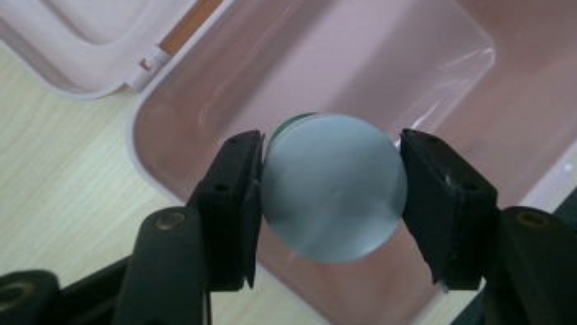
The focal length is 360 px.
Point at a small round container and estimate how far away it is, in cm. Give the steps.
Position in the image: (333, 172)
Endpoints: (333, 114), (333, 261)
Size in pixels = 261 - 114 = 147 px
Real size ≈ 3.9 cm
Depth = focal length · real size / size in pixels = 360 · 3.9 / 147 = 9.6 cm
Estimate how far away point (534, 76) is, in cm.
22.7
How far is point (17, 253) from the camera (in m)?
0.270
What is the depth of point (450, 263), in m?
0.076
